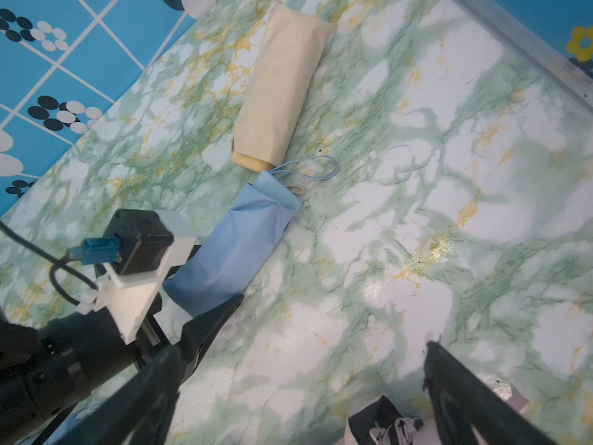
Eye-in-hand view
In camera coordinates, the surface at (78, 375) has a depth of 180 millimetres.
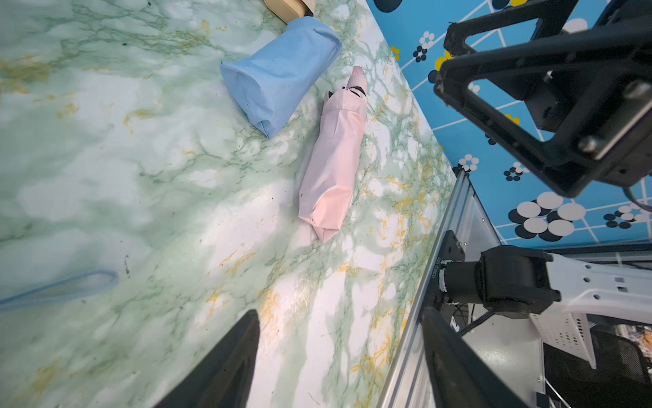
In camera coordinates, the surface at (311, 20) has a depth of 282 millimetres.
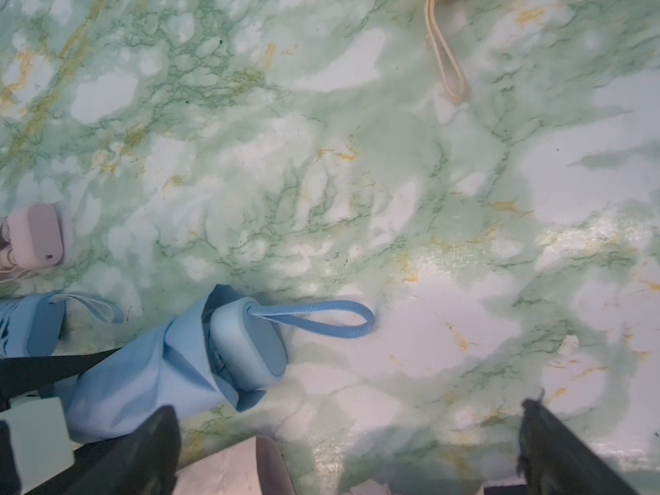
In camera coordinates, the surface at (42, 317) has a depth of 318 millimetres.
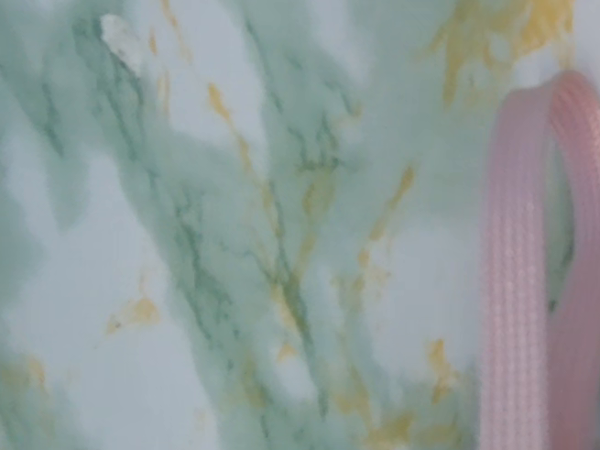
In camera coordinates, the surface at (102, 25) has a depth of 141 millimetres.
